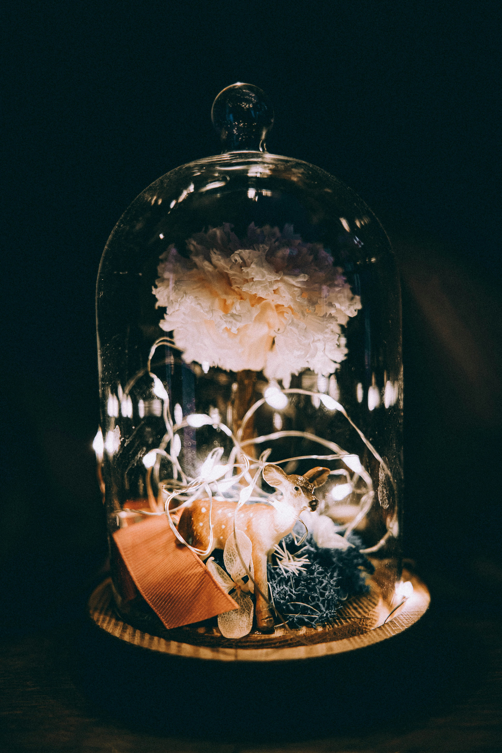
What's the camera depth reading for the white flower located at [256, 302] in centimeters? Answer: 27.2
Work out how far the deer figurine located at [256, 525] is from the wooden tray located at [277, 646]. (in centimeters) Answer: 4.1
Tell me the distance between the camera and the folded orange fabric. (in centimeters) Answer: 25.0
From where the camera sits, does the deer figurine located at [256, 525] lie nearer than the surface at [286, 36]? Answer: Yes.
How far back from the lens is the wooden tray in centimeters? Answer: 23.6
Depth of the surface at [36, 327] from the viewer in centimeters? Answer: 33.9
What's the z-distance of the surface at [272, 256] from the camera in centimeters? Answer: 26.0
